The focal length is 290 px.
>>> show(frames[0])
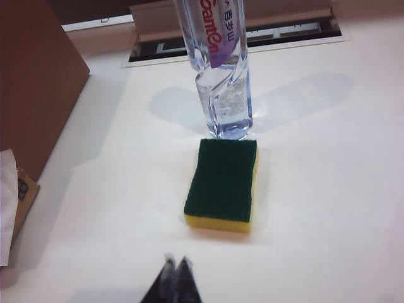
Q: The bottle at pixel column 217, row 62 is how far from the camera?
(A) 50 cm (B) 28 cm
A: B
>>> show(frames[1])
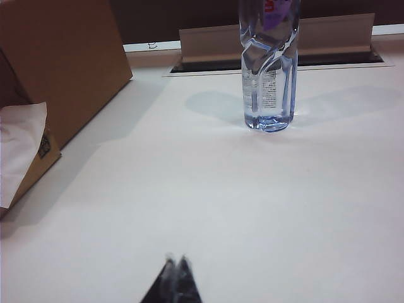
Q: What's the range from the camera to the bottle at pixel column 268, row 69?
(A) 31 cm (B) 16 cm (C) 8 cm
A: A
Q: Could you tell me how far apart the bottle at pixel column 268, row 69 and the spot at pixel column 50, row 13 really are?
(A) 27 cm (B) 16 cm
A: A
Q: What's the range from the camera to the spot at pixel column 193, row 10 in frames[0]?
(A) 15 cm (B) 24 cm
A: B
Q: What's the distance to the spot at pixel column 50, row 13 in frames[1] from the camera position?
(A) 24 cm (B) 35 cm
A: B
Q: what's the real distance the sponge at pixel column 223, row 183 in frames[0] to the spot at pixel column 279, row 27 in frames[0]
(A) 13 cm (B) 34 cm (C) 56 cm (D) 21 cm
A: B
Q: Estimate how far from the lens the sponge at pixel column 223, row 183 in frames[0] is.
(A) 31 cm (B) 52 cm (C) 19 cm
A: A
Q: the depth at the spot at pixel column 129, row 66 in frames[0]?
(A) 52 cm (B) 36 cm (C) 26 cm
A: A
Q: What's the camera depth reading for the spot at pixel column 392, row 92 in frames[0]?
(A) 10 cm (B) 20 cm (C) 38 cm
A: C
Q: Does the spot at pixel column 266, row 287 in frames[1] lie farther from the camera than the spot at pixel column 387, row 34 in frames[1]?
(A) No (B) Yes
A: A
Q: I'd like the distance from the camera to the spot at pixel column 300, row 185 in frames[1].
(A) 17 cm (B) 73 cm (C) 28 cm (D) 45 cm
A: C
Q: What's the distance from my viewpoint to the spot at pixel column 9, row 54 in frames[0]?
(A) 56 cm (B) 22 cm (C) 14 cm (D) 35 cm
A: D
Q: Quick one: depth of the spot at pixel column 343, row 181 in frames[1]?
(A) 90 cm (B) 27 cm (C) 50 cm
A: B
